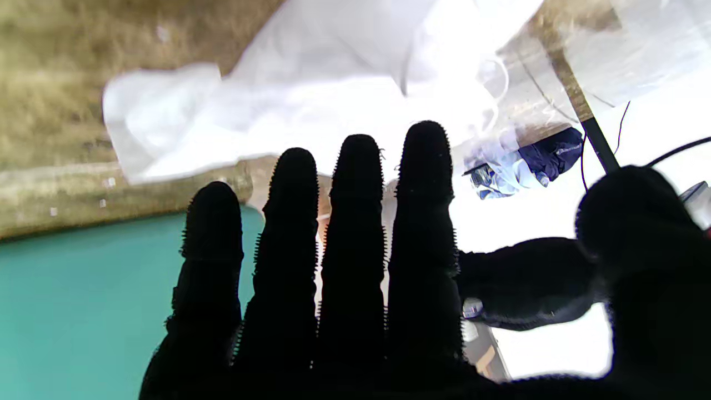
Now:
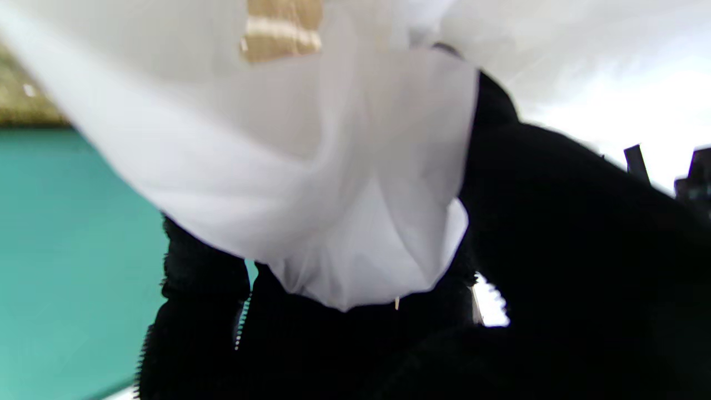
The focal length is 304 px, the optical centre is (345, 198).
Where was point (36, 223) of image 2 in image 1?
[58, 314]
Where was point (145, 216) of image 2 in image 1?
[147, 295]
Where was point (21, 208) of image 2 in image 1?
[46, 303]
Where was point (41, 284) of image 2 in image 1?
[64, 365]
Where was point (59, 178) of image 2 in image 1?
[75, 273]
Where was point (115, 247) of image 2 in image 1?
[122, 325]
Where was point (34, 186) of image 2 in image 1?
[56, 284]
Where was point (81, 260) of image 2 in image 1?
[95, 341]
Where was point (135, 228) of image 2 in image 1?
[139, 307]
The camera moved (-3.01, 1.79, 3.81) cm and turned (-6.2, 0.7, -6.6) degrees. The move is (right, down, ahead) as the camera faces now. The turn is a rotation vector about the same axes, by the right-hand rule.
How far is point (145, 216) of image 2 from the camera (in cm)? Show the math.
In image 1: (147, 295)
Lens distortion: small
Without the rotation = (147, 295) rotated by (6.2, -0.7, 6.6) degrees = (139, 238)
Shift in y = 238 - 216 = 22 px
Pixels from centre = 238 - 198 = 40 px
Depth = (focal length × move down - pixels from centre × move ahead) / shift = (304 × 1.79 - 40 × 3.81) / 22 = (544.16 - 152.4) / 22 = 391.76 / 22 = 17.8 cm
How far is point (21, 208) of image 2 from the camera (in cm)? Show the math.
In image 1: (46, 303)
Lens distortion: too large to triangulate
Estimated depth ≈ 14.5 cm
